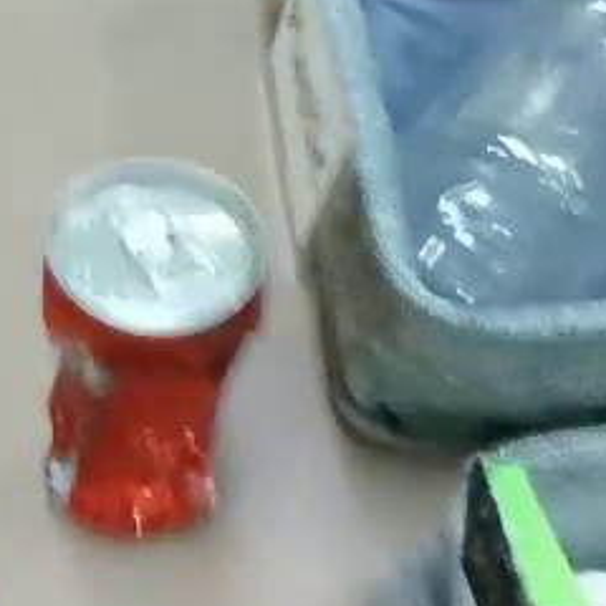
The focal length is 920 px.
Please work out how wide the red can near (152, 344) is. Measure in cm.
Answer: 4.3 centimeters
